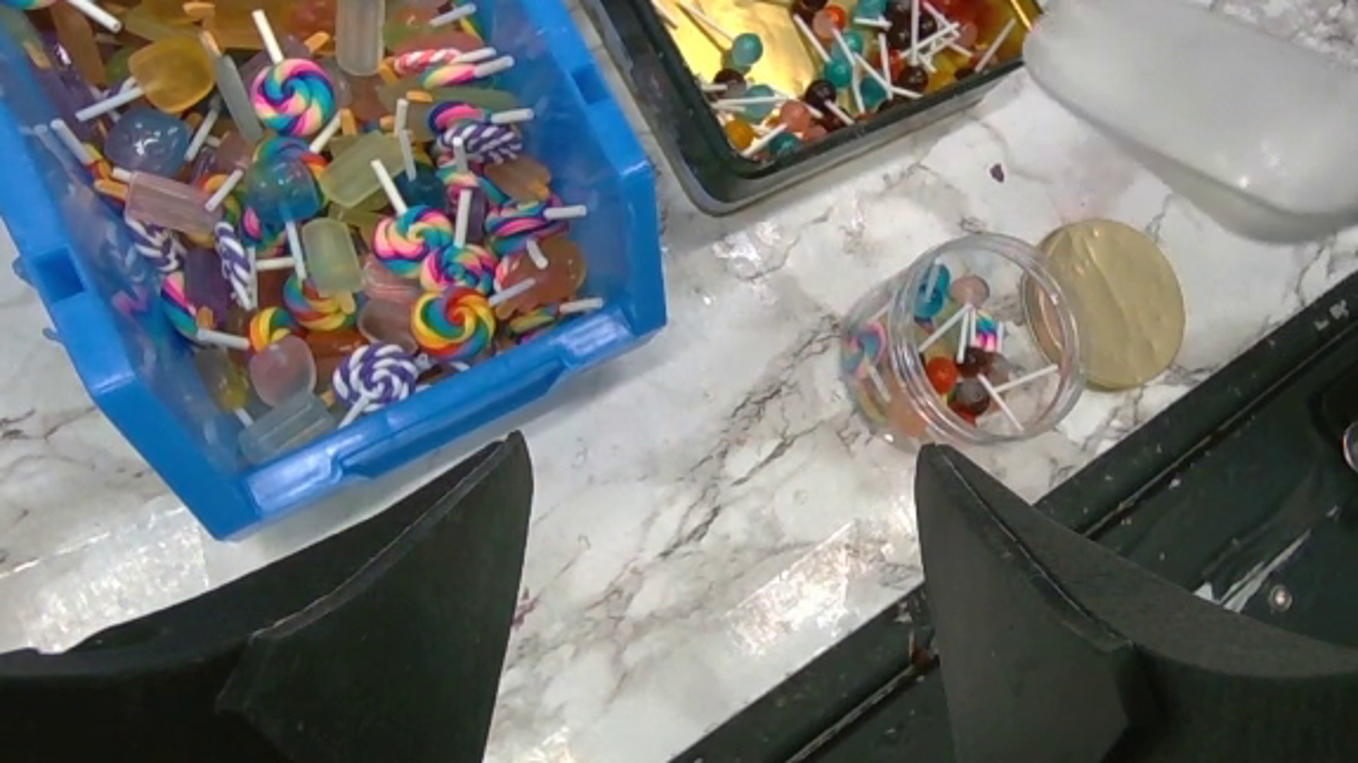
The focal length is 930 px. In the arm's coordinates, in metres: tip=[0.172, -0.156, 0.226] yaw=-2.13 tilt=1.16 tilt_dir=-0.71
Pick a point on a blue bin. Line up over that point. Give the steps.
Blue bin: pixel (98, 289)
Where the gripper would land: (569, 539)
Offset right in the image ≈ -0.128 m
Offset up in the image ≈ 0.051 m
Image right, in the arm's axes = (cos(yaw), sin(yaw)) = (cos(-2.13), sin(-2.13)) = (-0.531, -0.848)
Image up, in the arm's axes = (-sin(yaw), cos(yaw)) = (0.848, -0.531)
Move = offset right × image right + offset up × image up = -0.128 × (-0.531, -0.848) + 0.051 × (0.848, -0.531) = (0.111, 0.081) m
Goal = tip + move = (0.172, -0.156) + (0.111, 0.081) = (0.283, -0.075) m
Distance to move = √(0.111² + 0.081²) = 0.137 m
Lined up to begin with (within 0.02 m)? 0.137 ≥ 0.02, so no
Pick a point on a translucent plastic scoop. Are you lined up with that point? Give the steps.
Translucent plastic scoop: pixel (1288, 145)
Where the gripper would land: (569, 539)
Offset right in the image ≈ 0.179 m
Offset up in the image ≈ 0.104 m
Image right, in the arm's axes = (cos(yaw), sin(yaw)) = (cos(-2.13), sin(-2.13)) = (-0.531, -0.848)
Image up, in the arm's axes = (-sin(yaw), cos(yaw)) = (0.848, -0.531)
Move = offset right × image right + offset up × image up = 0.179 × (-0.531, -0.848) + 0.104 × (0.848, -0.531) = (-0.007, -0.207) m
Goal = tip + move = (0.172, -0.156) + (-0.007, -0.207) = (0.165, -0.363) m
Distance to move = √((-0.007)² + (-0.207)²) = 0.207 m
Lined up (within 0.02 m)? 0.207 ≥ 0.02, so no
